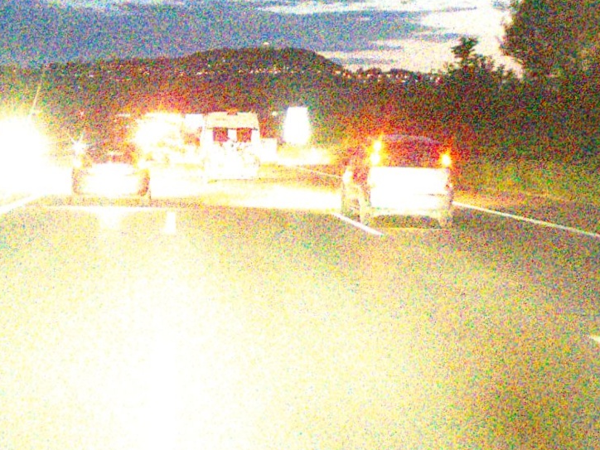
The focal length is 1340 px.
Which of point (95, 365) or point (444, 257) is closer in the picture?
point (95, 365)

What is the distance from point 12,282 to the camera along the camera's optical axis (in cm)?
1395

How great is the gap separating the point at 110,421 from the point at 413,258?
1102cm

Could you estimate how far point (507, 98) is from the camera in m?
62.2

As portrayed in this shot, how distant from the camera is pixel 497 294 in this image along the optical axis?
13.9 m

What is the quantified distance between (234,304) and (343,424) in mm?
5279

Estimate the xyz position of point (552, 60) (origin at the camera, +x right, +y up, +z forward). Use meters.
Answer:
(11.19, 7.02, 60.53)

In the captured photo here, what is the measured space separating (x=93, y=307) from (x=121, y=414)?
4.63m

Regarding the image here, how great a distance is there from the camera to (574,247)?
20.5 m

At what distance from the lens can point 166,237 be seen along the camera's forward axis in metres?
20.7

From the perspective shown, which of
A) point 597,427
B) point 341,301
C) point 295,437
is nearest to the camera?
point 295,437

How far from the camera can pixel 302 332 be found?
35.8 ft

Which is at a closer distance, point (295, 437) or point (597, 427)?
point (295, 437)

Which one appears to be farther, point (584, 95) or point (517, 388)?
point (584, 95)

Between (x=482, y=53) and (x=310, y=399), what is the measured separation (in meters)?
70.8

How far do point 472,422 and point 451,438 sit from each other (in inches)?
19.4

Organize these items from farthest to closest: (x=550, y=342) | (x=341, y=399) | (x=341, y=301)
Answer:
(x=341, y=301), (x=550, y=342), (x=341, y=399)

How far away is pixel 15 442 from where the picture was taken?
22.1 ft

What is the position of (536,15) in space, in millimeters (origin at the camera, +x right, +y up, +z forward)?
(10708, 9110, 61501)

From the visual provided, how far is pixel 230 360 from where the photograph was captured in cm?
947

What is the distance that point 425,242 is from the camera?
20407mm

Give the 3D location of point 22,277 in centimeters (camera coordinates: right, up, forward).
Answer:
(-305, -56, 1459)

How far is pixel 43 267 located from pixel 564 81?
127 feet
